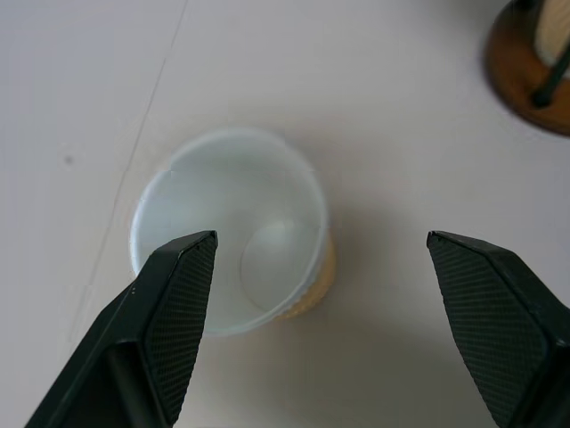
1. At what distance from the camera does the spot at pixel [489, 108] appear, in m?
0.195
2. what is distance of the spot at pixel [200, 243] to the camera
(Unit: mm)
88
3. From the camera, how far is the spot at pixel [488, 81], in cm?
19.9
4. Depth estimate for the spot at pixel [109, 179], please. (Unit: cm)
26.3
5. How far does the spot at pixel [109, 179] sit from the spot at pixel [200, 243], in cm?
21.0
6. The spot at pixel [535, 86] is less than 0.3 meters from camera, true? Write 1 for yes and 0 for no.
1
